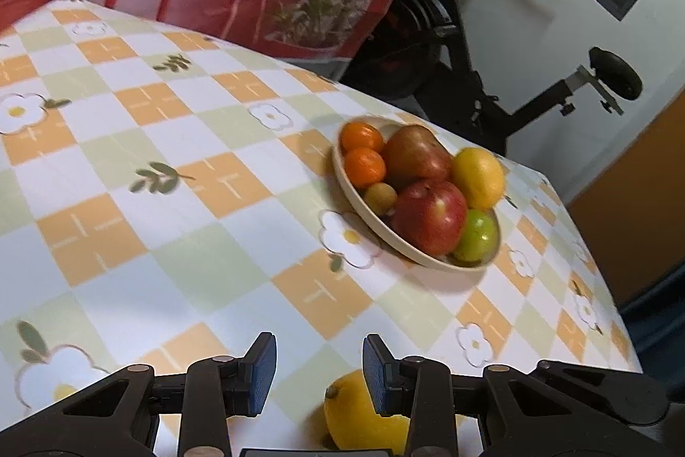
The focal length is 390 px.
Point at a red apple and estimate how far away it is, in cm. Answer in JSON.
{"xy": [429, 211], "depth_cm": 28.1}
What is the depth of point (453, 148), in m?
0.509
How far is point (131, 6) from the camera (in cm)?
60.1
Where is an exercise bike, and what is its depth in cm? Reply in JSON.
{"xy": [398, 63], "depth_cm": 128.5}
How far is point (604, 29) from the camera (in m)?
0.953
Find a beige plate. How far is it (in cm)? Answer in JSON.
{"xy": [378, 222], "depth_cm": 29.2}
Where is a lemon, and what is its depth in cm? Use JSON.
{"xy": [478, 176], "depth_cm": 32.5}
